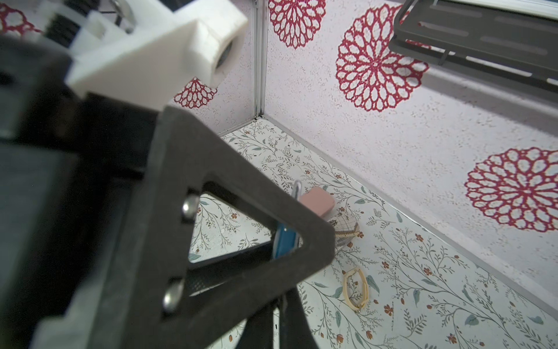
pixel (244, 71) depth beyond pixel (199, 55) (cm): 60.0
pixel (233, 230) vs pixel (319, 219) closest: pixel (319, 219)
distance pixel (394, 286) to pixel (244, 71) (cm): 71.7
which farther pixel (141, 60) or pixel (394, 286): pixel (394, 286)
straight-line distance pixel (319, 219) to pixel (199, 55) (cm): 9.0
